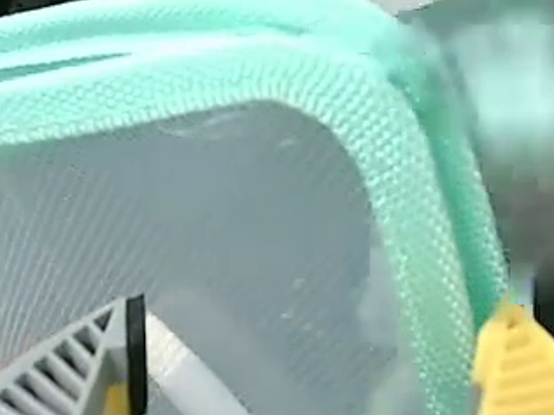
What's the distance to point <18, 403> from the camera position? 106 mm
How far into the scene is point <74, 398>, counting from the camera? 110 mm
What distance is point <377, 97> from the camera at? 113 mm
